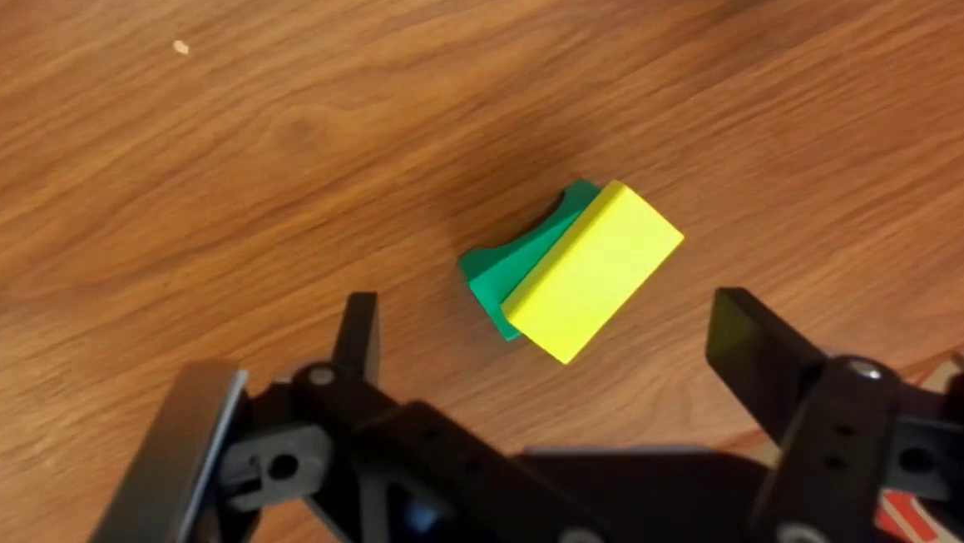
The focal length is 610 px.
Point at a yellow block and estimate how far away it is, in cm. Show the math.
Position in the image: (608, 252)
Edges: (530, 339), (650, 206)
Size in the image = √((650 - 530)² + (339 - 206)²) = 179 px
Actual size ≈ 6.2 cm
Depth = focal length × actual size / size in the image = 610 × 6.2 / 179 = 21.1 cm
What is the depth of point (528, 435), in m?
0.279
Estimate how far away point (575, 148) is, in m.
0.242
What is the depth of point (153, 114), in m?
0.226
